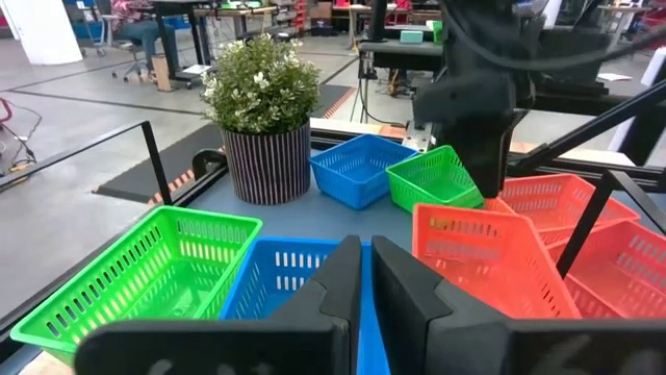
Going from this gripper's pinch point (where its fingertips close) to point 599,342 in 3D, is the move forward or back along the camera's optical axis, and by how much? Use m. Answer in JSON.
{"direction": "back", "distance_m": 0.075}

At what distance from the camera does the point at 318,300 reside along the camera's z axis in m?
0.064

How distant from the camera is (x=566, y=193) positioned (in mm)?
486

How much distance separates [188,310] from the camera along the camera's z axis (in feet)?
1.061

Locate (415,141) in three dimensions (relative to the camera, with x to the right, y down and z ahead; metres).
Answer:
(0.162, -0.101, 0.687)

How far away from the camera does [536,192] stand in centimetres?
48.6

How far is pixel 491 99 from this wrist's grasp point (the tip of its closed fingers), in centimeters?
15.5

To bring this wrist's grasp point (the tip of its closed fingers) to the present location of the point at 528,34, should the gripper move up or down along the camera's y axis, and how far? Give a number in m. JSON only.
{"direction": "up", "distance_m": 0.134}

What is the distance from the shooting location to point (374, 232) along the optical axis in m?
0.459

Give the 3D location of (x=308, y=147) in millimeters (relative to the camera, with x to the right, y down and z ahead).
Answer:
(-42, -67, 521)

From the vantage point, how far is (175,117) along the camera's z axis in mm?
3028

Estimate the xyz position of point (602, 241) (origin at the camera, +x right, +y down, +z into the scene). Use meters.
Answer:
(0.312, 0.059, 0.391)

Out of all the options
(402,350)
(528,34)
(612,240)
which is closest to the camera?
(402,350)

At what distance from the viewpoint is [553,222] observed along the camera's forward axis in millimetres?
478

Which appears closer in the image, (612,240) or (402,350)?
(402,350)

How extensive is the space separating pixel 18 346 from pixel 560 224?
64.0cm

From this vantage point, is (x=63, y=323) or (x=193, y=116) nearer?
(x=63, y=323)

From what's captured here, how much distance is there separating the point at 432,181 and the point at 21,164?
2.890 m

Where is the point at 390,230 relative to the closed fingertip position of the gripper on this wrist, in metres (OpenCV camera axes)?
(0.065, 0.036, 0.354)

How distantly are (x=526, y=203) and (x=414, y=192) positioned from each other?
0.170m

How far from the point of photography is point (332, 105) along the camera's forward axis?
3099 millimetres

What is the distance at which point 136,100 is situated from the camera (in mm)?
3452

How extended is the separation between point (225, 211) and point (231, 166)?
69 mm

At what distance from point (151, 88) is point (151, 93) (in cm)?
20.2

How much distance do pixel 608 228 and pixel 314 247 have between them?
0.344 metres

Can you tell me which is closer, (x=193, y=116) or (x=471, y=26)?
(x=471, y=26)

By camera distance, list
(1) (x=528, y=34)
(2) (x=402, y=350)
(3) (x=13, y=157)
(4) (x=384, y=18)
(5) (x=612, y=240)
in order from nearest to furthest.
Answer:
(2) (x=402, y=350) → (1) (x=528, y=34) → (5) (x=612, y=240) → (4) (x=384, y=18) → (3) (x=13, y=157)
